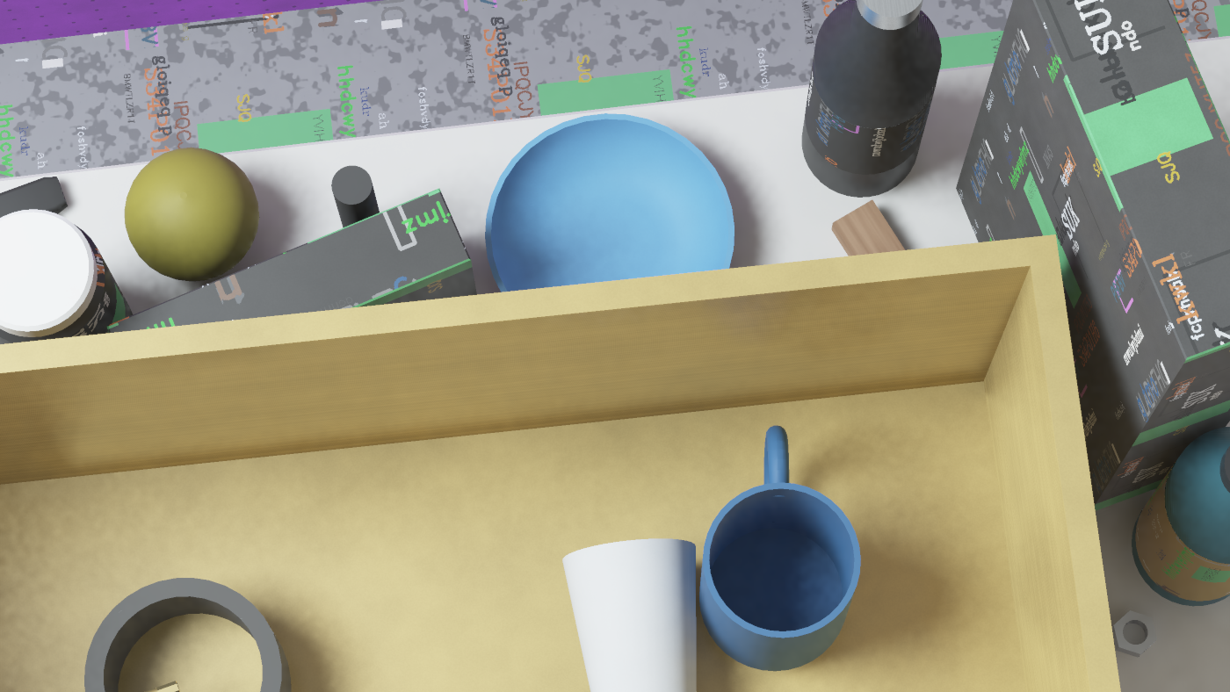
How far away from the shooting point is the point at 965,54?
252.4 centimetres

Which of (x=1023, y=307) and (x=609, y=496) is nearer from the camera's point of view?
(x=1023, y=307)

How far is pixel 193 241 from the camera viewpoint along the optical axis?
5.655ft

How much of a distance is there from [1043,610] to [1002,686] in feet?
0.347

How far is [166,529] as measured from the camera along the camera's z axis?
174.6cm

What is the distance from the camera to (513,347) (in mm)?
1594

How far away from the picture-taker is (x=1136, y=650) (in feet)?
5.645

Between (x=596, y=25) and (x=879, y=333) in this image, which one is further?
(x=596, y=25)

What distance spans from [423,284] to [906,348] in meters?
0.233

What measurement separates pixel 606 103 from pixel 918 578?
0.846 m

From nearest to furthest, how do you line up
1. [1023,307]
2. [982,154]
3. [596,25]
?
[1023,307] → [982,154] → [596,25]

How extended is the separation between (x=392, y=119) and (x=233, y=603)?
876mm

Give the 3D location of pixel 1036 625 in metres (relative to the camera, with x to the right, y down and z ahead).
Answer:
(0.198, 0.132, 1.658)

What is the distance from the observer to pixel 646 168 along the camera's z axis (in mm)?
1784

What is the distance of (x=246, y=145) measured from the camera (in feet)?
8.238

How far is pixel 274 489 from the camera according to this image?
5.742 feet

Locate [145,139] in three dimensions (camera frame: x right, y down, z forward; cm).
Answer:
(-33.5, -14.8, 251.3)
